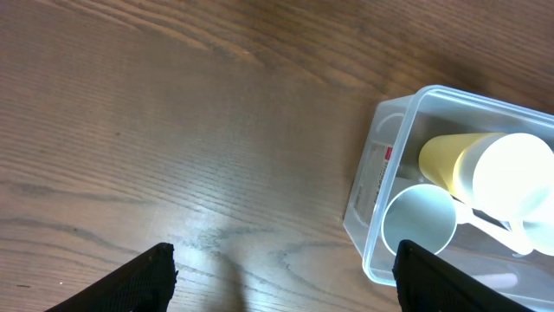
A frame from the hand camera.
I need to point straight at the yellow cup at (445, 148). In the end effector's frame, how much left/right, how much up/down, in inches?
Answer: right by 6.8 inches, then down by 1.9 inches
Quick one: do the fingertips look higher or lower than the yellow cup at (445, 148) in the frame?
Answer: lower
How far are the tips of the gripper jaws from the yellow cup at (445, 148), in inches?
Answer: about 10.4 inches
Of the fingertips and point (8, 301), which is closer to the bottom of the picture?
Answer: point (8, 301)
